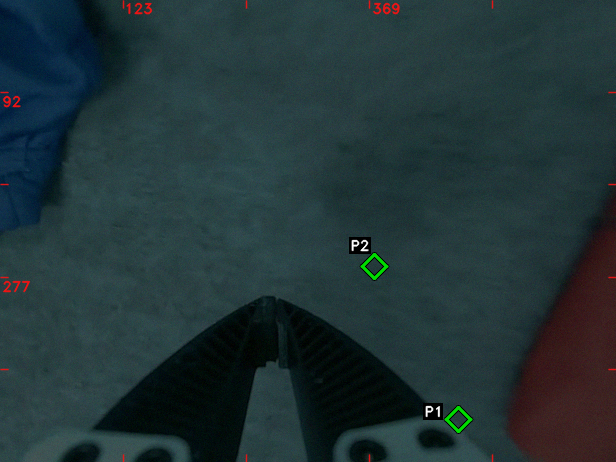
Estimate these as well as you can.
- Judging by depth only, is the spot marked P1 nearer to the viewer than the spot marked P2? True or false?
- False
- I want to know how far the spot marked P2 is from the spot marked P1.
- Approx. 10.0 cm
